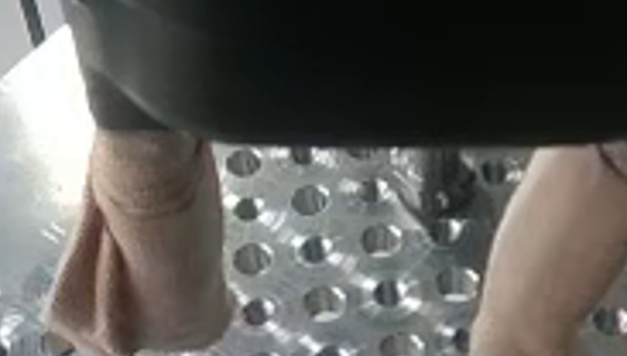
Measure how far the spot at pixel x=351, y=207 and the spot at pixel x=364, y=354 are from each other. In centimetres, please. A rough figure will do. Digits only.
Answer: 4
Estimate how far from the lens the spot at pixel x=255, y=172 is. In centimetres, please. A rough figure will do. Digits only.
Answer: 24
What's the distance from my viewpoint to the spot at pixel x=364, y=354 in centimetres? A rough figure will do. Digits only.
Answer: 21
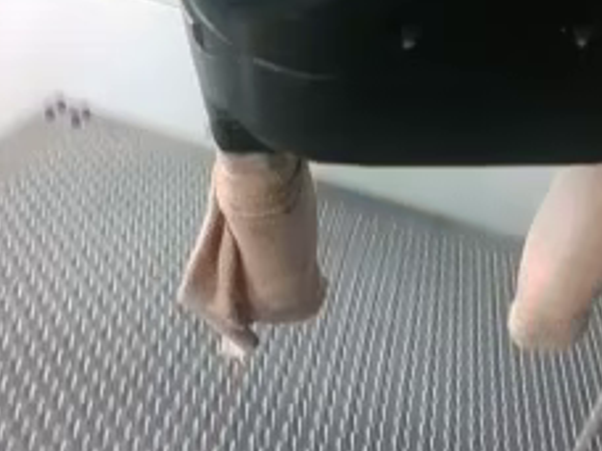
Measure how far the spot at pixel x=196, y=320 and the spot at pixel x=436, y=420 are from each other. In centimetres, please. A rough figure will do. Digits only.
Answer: 21
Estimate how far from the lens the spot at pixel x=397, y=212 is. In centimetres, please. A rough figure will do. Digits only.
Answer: 94
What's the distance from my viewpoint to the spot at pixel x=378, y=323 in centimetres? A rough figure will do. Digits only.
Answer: 73
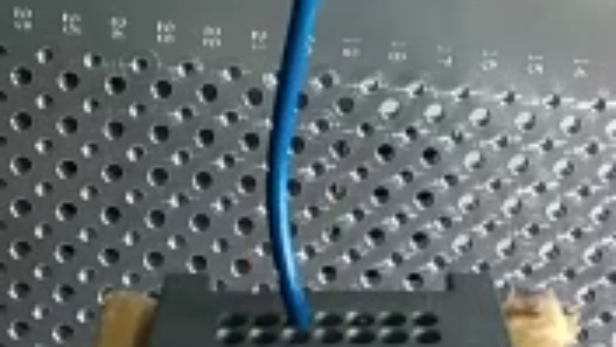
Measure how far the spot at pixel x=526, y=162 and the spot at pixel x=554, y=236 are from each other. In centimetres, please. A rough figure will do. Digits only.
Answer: 4
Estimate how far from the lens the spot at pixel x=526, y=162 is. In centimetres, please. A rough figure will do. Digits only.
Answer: 47
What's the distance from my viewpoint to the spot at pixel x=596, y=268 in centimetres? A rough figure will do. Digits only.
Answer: 48
